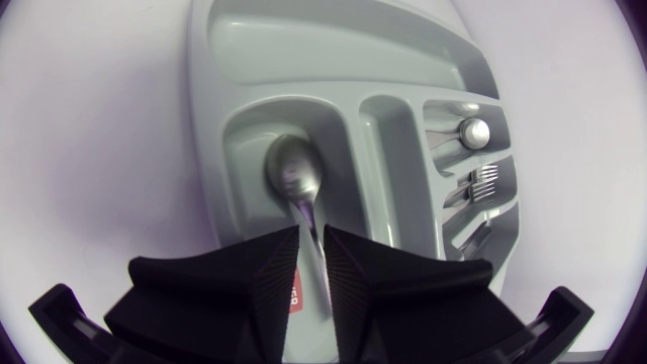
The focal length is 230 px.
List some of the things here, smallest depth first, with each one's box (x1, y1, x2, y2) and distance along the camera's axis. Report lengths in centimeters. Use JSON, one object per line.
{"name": "gray cutlery tray", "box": [189, 0, 519, 362], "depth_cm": 15.4}
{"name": "metal fork", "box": [443, 180, 495, 223], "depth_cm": 23.4}
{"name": "metal fork", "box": [444, 165, 498, 207], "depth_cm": 24.1}

